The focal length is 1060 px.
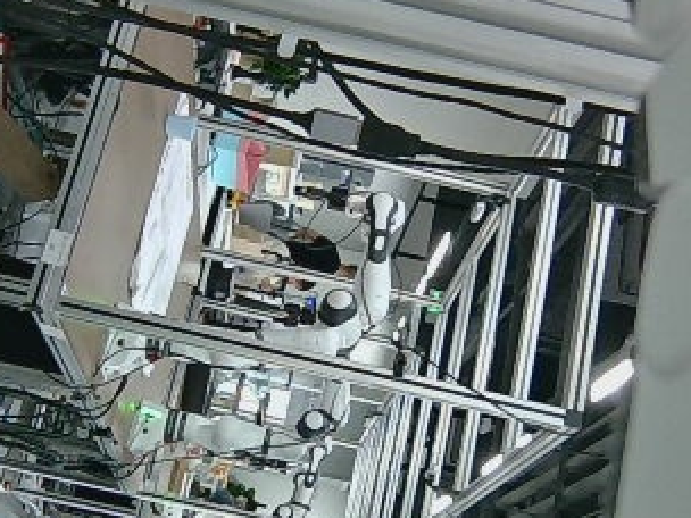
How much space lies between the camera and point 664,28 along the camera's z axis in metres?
0.13

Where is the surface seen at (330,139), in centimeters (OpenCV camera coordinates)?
(-0.8, -5.9, 53.8)

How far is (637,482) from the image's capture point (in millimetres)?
112

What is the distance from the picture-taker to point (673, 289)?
0.11 m

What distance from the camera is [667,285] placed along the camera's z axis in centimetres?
11.6

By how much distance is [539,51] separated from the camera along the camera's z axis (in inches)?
20.47

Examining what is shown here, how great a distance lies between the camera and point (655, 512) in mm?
107

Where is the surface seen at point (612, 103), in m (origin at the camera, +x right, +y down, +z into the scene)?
(0.130, -0.075, 0.532)

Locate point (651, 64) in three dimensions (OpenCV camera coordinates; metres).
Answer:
(0.146, -0.092, 0.524)

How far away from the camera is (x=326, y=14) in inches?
20.39

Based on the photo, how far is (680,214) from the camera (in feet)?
0.38

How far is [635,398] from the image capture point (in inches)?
4.66
